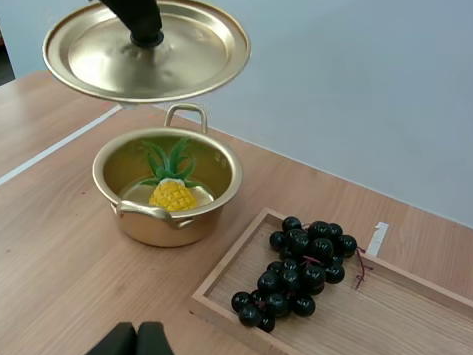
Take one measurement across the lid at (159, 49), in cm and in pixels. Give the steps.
Real size: about 16.7 cm
Edge pixels: (46, 62), (248, 39)
Apparent size = sqrt((248 - 46)^2 + (62 - 39)^2) = 203 px
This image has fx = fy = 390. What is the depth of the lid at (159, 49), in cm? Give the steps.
Depth = focal length * real size / apparent size = 390 * 16.7 / 203 = 32.1 cm
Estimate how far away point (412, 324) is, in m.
0.375
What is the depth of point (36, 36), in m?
0.721
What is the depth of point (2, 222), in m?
0.458
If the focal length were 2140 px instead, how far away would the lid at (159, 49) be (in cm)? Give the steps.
Depth = focal length * real size / apparent size = 2140 * 16.7 / 203 = 176.0 cm
